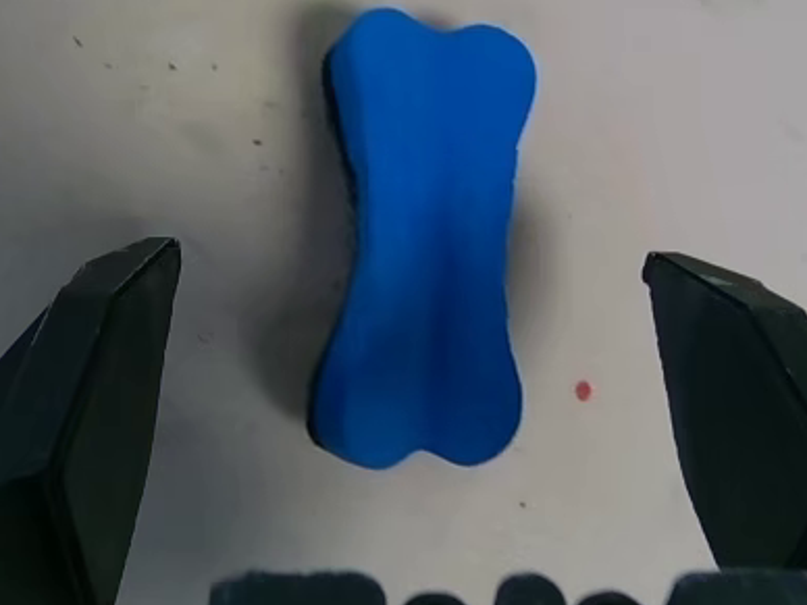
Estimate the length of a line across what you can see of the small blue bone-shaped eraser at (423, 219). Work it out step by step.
Real size ≈ 6.5 cm
Edge pixels: (414, 452), (432, 26)
Size in the image = sqrt((432 - 414)^2 + (452 - 26)^2) = 426 px
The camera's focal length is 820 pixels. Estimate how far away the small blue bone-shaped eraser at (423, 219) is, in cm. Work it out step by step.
Depth = focal length * real size / size in the image = 820 * 6.5 / 426 = 12.5 cm
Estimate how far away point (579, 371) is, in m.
0.139
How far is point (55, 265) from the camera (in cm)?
12.1
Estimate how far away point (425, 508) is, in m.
0.132
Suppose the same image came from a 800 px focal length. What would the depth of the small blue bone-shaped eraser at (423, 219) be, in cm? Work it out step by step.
Depth = focal length * real size / size in the image = 800 * 6.5 / 426 = 12.2 cm
